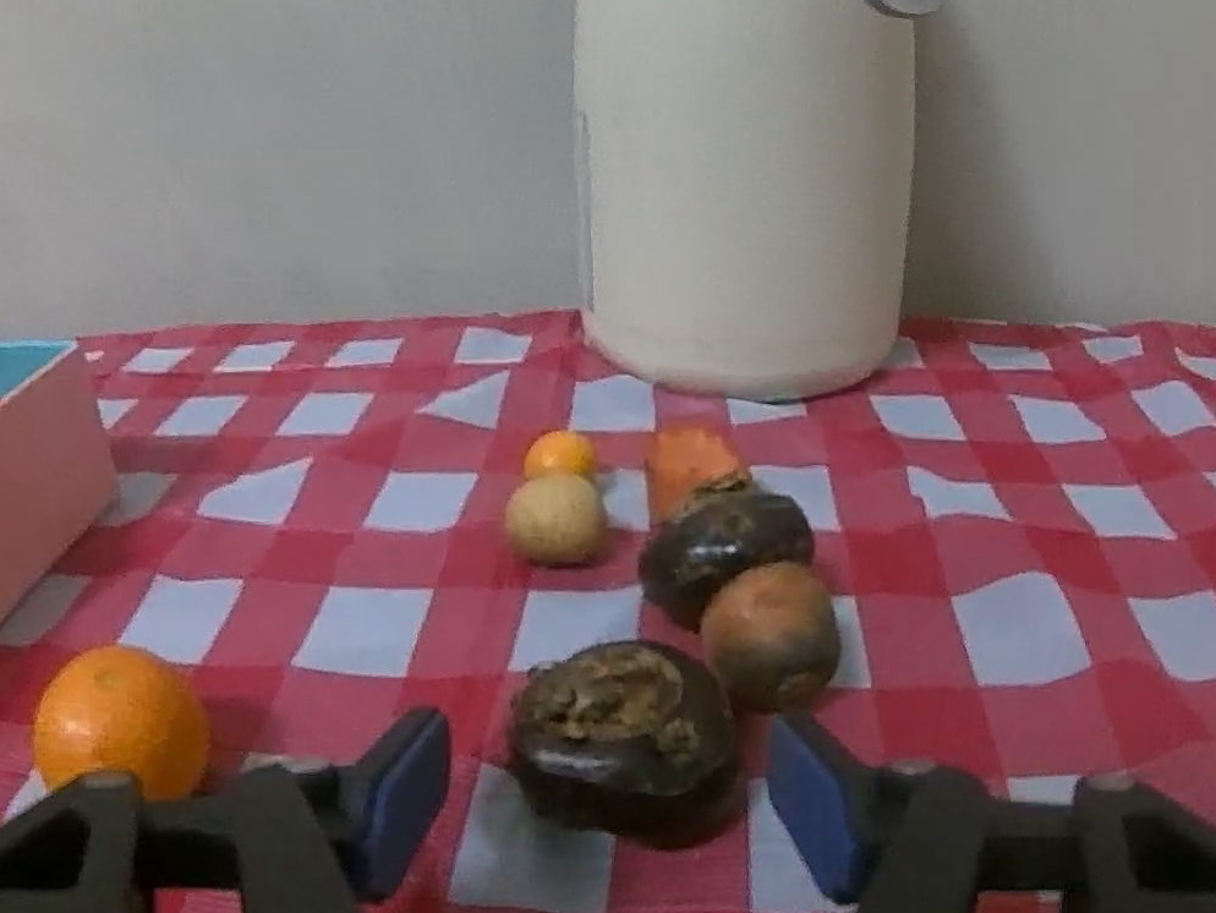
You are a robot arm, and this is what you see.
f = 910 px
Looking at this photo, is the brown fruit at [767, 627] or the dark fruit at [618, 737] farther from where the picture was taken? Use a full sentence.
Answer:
Comparing the dark fruit at [618, 737] and the brown fruit at [767, 627], the more distant object is the brown fruit.
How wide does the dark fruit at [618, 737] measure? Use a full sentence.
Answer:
The real-world width of the dark fruit at [618, 737] is close to 4.2 cm.
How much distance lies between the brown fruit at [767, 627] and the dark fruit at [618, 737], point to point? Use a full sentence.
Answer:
The brown fruit at [767, 627] and the dark fruit at [618, 737] sit about 4.4 cm from each other.
